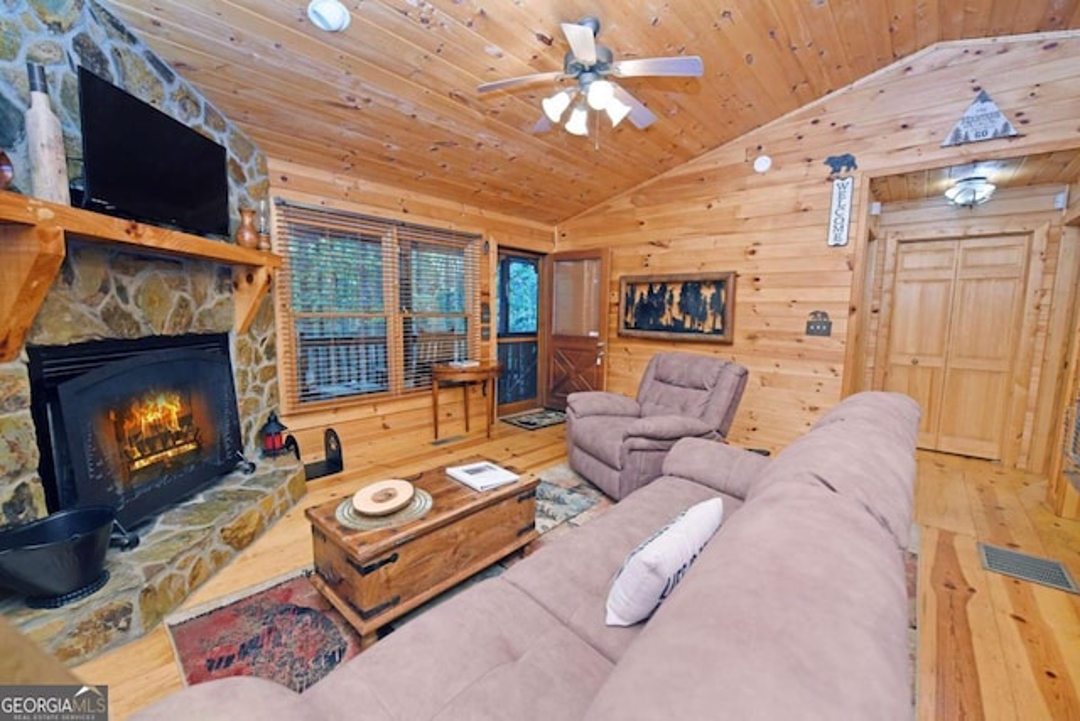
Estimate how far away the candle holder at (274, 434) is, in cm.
312.1
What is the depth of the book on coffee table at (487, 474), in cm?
224.2
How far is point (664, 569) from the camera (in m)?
1.153
